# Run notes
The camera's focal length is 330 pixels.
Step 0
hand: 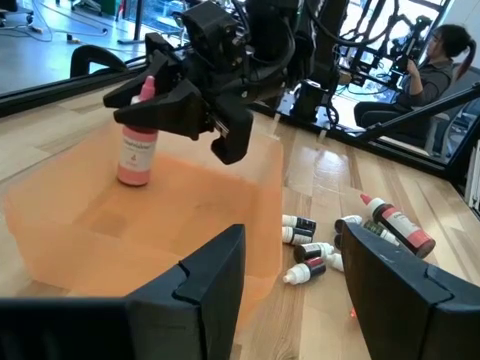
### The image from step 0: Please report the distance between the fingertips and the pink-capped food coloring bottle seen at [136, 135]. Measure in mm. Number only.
263

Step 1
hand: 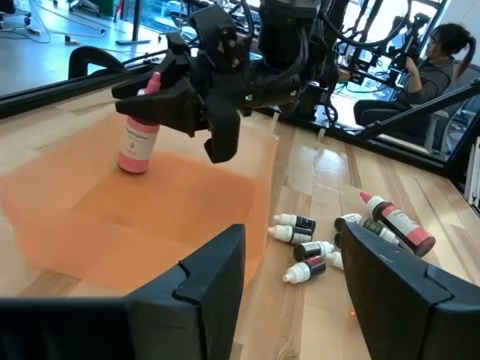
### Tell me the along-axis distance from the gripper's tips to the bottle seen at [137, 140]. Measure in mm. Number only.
251

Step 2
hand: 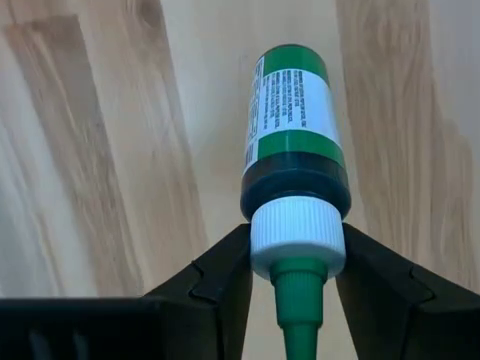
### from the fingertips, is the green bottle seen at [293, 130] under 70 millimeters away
Yep.

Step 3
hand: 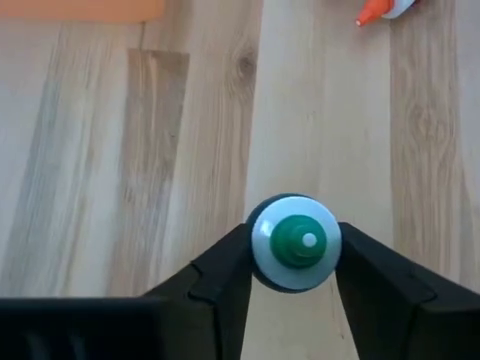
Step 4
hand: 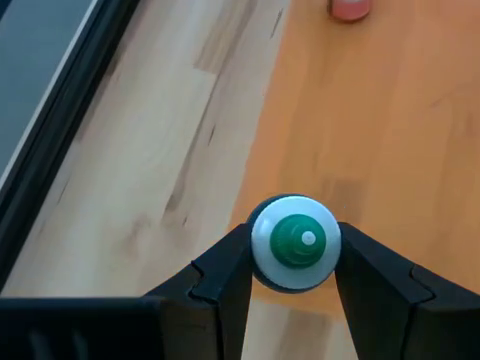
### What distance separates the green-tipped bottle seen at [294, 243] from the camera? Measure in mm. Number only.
85

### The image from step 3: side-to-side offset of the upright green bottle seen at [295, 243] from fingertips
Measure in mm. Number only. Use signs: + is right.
-2

